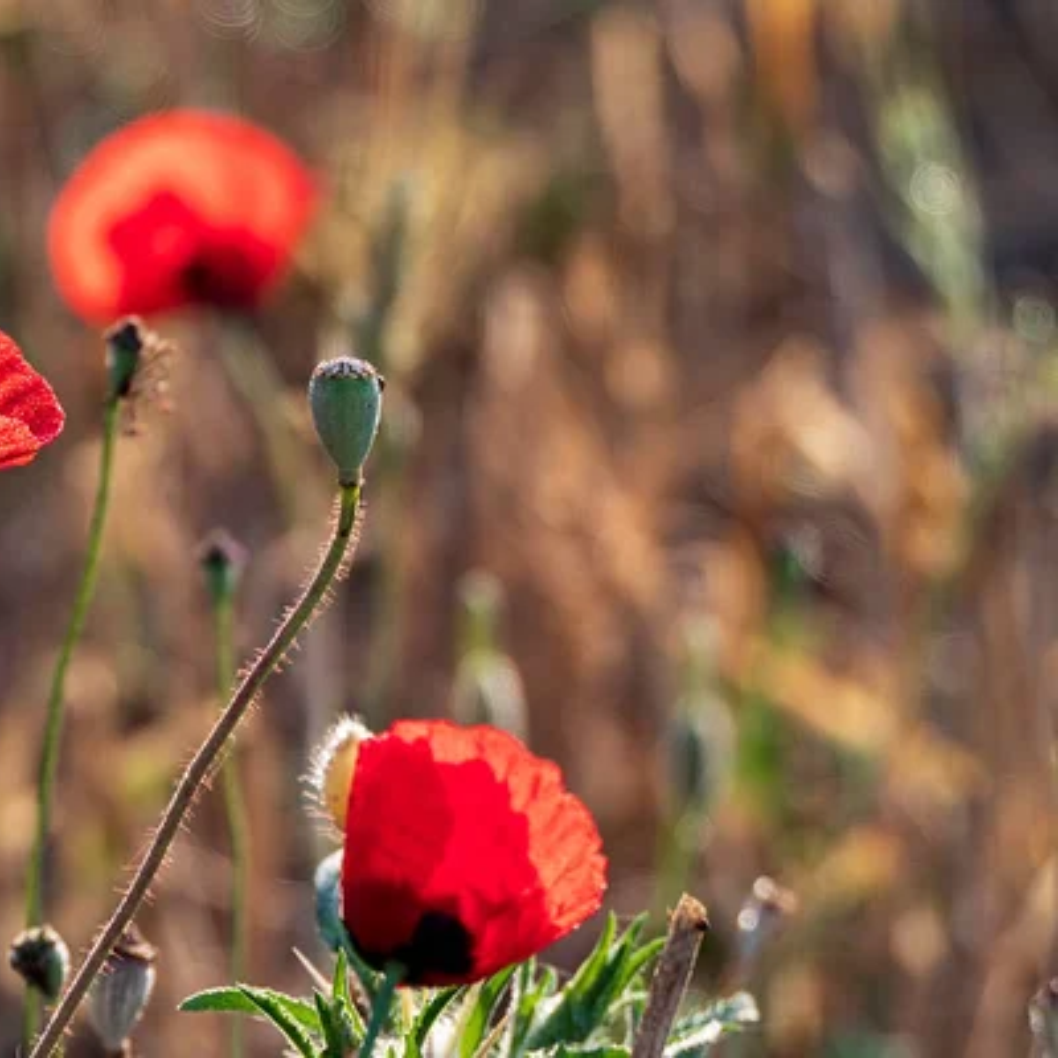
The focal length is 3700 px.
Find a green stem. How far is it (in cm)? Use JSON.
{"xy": [59, 699], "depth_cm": 52.4}
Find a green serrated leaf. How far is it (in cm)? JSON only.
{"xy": [593, 987], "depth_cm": 46.5}
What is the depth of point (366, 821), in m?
0.440
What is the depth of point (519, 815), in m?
0.440
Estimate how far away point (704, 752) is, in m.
0.688
